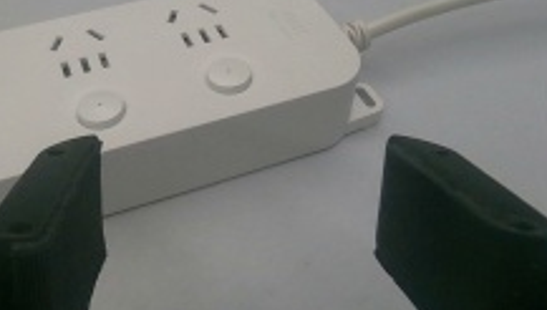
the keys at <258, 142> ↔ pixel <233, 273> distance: Not in this picture
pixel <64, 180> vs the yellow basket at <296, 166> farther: Can't see any yellow basket
